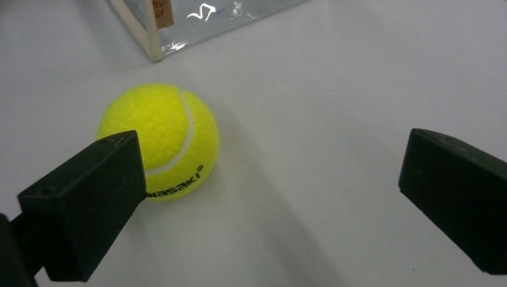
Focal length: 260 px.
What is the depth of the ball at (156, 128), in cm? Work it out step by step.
True size ~ 6.4 cm
Edges: (124, 92), (203, 181)
Apparent size = sqrt((203 - 124)**2 + (181 - 92)**2) = 119 px
Depth = focal length * true size / apparent size = 260 * 6.4 / 119 = 14.0 cm
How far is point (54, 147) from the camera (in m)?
0.193
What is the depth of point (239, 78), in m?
0.227
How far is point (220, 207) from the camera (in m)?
0.168
